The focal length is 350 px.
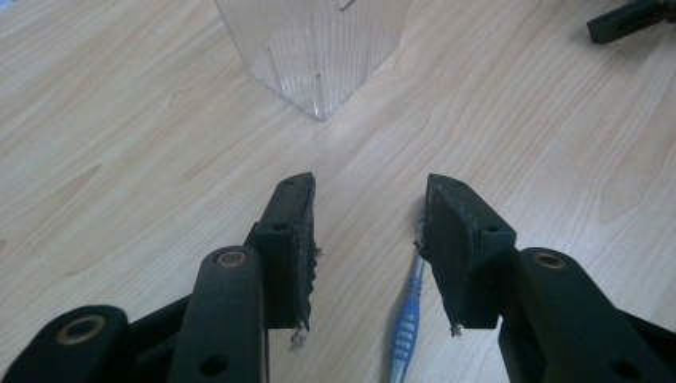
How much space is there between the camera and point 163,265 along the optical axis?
0.212 metres

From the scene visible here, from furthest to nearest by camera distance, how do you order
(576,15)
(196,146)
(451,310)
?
(576,15) > (196,146) > (451,310)

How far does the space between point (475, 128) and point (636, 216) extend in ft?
0.375

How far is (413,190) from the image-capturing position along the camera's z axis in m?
0.229

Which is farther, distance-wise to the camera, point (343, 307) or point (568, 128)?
point (568, 128)

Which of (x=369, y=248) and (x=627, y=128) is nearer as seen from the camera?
(x=369, y=248)

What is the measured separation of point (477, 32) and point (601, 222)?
170 mm

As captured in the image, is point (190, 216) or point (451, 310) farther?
point (190, 216)

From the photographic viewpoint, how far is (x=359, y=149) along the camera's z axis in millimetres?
241

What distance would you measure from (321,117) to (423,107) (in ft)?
0.247

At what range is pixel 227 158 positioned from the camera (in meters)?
0.240

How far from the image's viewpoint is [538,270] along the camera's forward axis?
67 millimetres

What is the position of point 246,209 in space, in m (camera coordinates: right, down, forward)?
(-0.060, 0.012, 0.225)

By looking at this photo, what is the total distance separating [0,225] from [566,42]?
0.431 metres

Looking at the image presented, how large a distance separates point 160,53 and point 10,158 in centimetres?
12.9

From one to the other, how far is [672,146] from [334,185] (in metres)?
0.236

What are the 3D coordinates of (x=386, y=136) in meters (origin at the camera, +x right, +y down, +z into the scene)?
(0.034, -0.039, 0.244)

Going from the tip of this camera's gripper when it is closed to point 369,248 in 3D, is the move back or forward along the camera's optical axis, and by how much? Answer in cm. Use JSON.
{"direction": "forward", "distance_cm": 10.1}

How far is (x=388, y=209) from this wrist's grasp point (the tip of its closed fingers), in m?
0.113

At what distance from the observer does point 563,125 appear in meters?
0.246

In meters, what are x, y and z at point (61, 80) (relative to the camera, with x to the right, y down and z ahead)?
(-0.216, -0.087, 0.268)

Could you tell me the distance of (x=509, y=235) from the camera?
74 millimetres

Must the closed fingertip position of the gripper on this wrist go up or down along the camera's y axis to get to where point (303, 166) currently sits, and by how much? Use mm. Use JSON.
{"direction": "up", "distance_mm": 25}

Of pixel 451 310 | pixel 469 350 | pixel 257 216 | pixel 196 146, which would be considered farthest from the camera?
pixel 196 146

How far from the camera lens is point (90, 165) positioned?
24.0 cm

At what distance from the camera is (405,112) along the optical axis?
25.2 centimetres

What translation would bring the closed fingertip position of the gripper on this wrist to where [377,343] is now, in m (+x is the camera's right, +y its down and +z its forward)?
(0.012, 0.078, 0.081)
